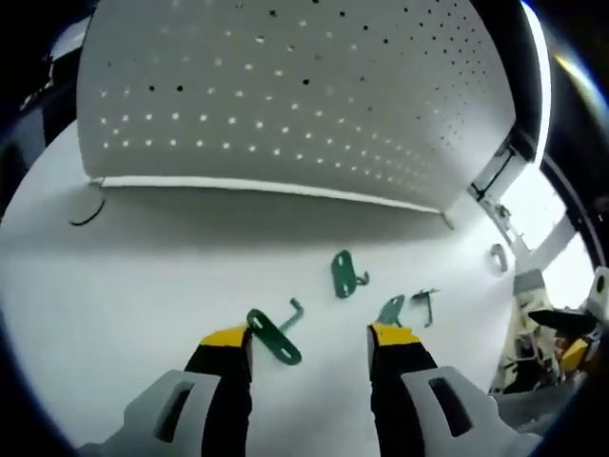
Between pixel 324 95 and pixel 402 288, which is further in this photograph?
pixel 402 288

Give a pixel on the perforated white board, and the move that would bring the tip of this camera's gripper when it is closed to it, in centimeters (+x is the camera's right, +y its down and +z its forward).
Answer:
[285,87], offset (-1.6, -17.5, 1.6)

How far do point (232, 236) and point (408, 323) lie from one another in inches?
7.66

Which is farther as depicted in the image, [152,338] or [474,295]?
[474,295]

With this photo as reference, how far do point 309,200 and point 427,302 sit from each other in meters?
0.20

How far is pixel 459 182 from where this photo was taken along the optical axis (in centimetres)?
36.3

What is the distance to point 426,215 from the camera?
1.290ft

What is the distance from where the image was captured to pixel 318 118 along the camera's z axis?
17.5 centimetres

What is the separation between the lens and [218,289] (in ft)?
0.43

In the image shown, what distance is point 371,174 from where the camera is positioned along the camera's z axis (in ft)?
0.87

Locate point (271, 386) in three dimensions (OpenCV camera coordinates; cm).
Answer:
(-2.3, 9.9, 10.2)

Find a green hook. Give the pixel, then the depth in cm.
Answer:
[274,336], 12.0 cm

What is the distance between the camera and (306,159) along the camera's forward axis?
21.3cm

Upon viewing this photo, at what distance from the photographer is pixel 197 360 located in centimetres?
6.7

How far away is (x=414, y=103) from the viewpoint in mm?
181

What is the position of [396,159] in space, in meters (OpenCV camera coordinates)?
(0.125, -0.103, 0.252)

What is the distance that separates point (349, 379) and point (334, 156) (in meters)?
0.22

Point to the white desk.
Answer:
(114, 276)

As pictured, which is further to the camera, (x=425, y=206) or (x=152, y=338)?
(x=425, y=206)

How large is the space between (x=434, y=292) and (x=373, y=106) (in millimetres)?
243
